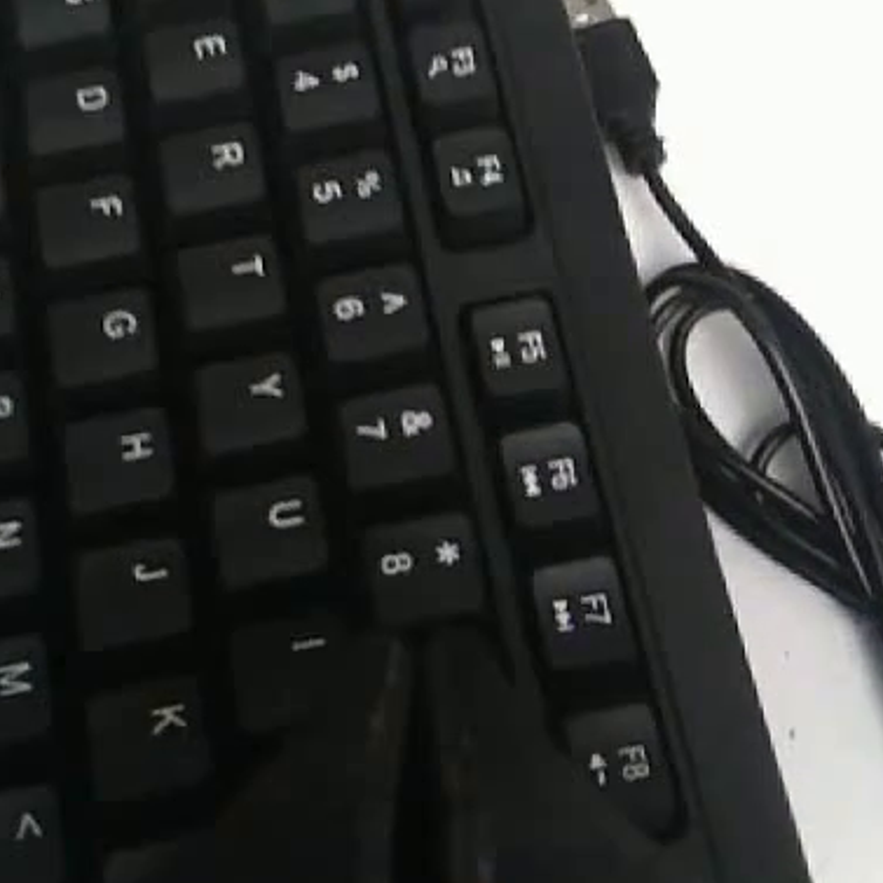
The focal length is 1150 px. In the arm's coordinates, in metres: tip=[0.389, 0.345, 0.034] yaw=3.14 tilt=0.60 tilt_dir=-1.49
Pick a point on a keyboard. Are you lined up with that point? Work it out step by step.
Keyboard: pixel (155, 315)
Spot straight below the gripper: (420, 772)
Error right in the image ≈ -0.038 m
Error up in the image ≈ 0.062 m
Image right, in the arm's axes = (cos(yaw), sin(yaw)) = (cos(3.14), sin(3.14)) = (-1.000, 0.002)
Image up, in the arm's axes = (-sin(yaw), cos(yaw)) = (-0.002, -1.000)
Move = error right × image right + error up × image up = -0.038 × (-1.000, 0.002) + 0.062 × (-0.002, -1.000) = (0.038, -0.062) m
Target = tip + move = (0.389, 0.345) + (0.038, -0.062) = (0.427, 0.283) m
Distance to move = √(0.038² + (-0.062)²) = 0.073 m
Lined up (within 0.02 m)? 0.073 ≥ 0.02, so no
